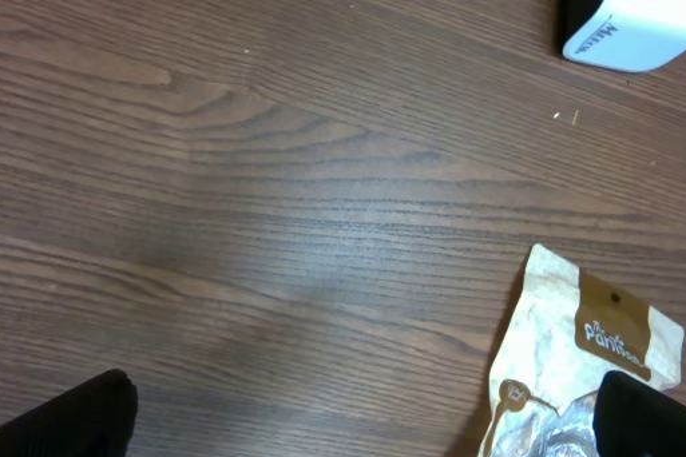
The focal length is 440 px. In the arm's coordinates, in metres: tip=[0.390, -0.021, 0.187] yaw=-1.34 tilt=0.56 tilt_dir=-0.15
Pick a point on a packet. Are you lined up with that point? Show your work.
Packet: pixel (586, 332)
Going straight down, the gripper lands at: (290, 311)
Gap right in the image ≈ 0.226 m
Gap up in the image ≈ -0.018 m
Image right, in the arm's axes = (cos(yaw), sin(yaw)) = (cos(-1.34), sin(-1.34)) = (0.229, -0.973)
Image up, in the arm's axes = (-sin(yaw), cos(yaw)) = (0.973, 0.229)
Move = gap right * image right + gap up * image up = 0.226 * (0.229, -0.973) + (-0.018) * (0.973, 0.229) = (0.034, -0.224) m
New position = tip + move = (0.390, -0.021) + (0.034, -0.224) = (0.424, -0.245) m
Distance to move = sqrt(0.034^2 + (-0.224)^2) = 0.227 m
Lined up (within 0.02 m)? 0.227 >= 0.02, so no
